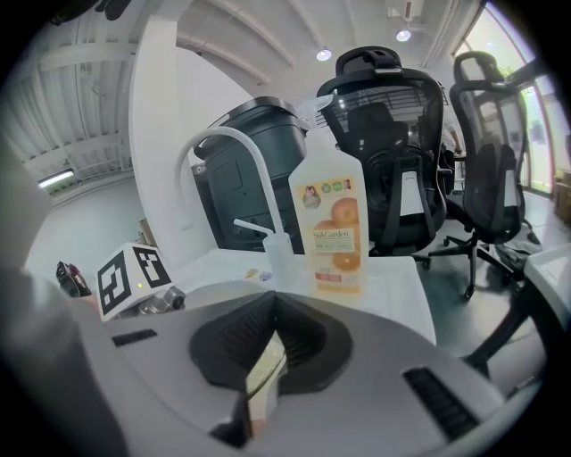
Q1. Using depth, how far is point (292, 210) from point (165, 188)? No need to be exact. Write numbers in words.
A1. Fifty-four centimetres

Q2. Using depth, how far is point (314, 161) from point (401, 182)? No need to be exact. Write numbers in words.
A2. Forty-six centimetres

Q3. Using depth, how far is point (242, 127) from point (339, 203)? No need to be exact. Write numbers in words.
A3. Fifty-two centimetres

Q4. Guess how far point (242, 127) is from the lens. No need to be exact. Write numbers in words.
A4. Forty-five centimetres

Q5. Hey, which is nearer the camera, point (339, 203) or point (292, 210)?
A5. Point (339, 203)

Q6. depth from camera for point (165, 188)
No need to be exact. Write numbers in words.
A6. Forty-six centimetres

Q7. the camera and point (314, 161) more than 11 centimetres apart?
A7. Yes

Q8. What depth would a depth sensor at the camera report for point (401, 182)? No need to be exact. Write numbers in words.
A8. Thirty-eight centimetres

